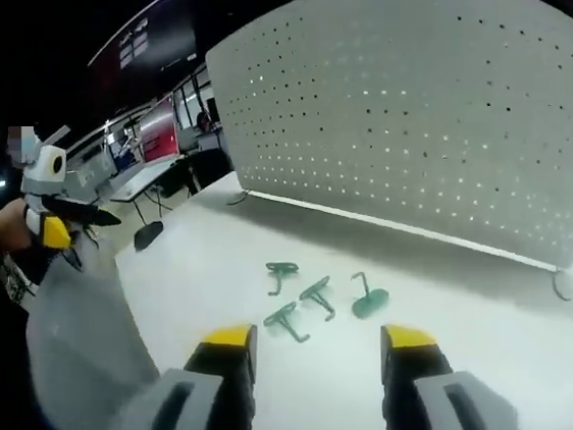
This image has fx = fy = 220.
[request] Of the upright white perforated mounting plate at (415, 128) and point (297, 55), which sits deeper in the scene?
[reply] point (297, 55)
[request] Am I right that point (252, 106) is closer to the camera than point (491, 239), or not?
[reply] no
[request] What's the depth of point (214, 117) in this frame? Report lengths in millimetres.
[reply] 2626
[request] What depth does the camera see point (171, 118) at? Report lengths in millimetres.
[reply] 633
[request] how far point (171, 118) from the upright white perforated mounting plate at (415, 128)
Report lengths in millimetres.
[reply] 744
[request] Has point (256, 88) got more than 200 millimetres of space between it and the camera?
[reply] yes
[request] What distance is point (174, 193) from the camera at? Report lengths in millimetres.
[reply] 3404
